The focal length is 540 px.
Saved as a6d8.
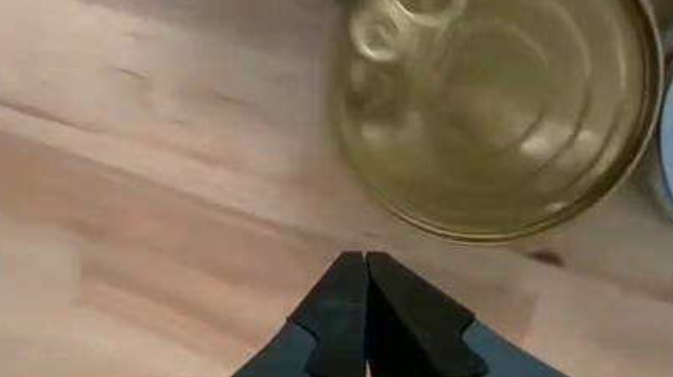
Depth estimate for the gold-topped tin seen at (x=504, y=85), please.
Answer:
Along the camera's viewing axis, the gold-topped tin seen at (x=504, y=85) is 14.9 cm out.
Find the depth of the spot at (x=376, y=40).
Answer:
From the viewpoint of this photo, the spot at (x=376, y=40) is 15.0 cm away.
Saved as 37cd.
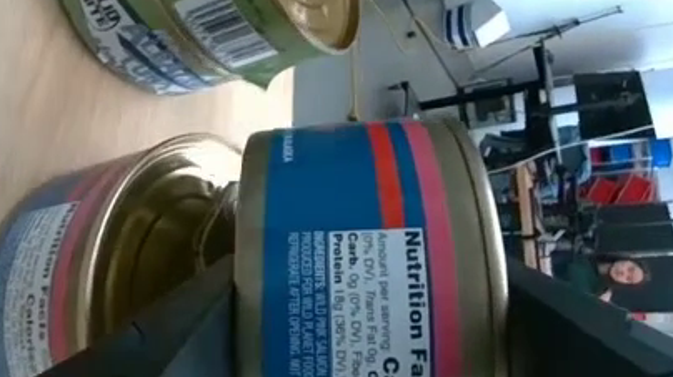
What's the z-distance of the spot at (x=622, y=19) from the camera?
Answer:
Along the camera's viewing axis, the spot at (x=622, y=19) is 510.3 cm out.
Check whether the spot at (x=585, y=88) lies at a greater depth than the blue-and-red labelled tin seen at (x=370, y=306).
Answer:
yep
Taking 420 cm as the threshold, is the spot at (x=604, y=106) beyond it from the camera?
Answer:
nope
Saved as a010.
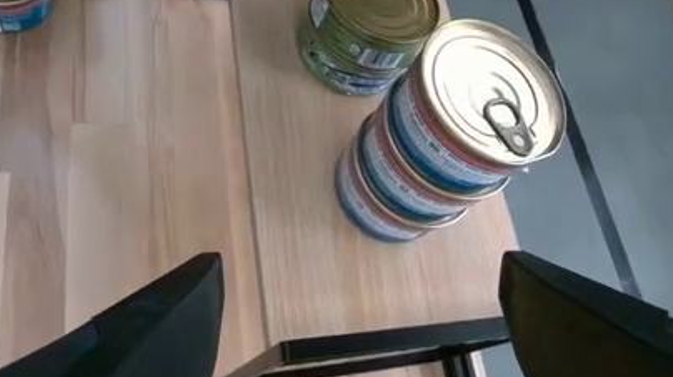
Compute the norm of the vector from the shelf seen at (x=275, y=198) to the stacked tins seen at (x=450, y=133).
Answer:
The estimated distance from the stacked tins seen at (x=450, y=133) to the shelf seen at (x=275, y=198) is 13.1 cm.
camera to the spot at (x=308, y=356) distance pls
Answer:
The camera's distance to the spot at (x=308, y=356) comes out to 27.8 cm.
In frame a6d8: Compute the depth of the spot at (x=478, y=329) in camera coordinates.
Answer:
The depth of the spot at (x=478, y=329) is 7.2 cm.
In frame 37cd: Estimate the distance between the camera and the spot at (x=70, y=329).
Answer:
The spot at (x=70, y=329) sits 10.9 cm from the camera.
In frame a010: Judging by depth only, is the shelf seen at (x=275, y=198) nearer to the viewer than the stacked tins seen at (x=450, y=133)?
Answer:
nope
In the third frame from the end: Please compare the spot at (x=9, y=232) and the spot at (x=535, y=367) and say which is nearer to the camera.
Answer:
Out of the spot at (x=9, y=232) and the spot at (x=535, y=367), closest to the camera is the spot at (x=535, y=367).
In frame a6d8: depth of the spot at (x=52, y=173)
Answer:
From the lens, the spot at (x=52, y=173) is about 20.6 cm away.
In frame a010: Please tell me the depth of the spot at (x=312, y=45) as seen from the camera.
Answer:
Looking through the camera, the spot at (x=312, y=45) is about 37.7 cm away.
